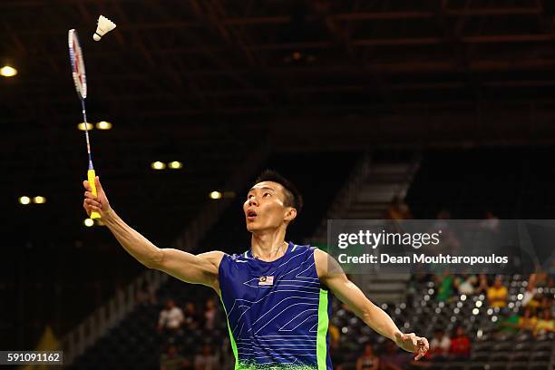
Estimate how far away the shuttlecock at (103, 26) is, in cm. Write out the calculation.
Endpoints: (109, 19), (94, 40)
Real size ≈ 13.8 cm
Size in the image = sqrt((109 - 94)^2 + (40 - 19)^2) = 26 px
Focal length ≈ 1120 px
Distance = focal length * real size / size in the image = 1120 * 13.8 / 26 = 594.5 cm
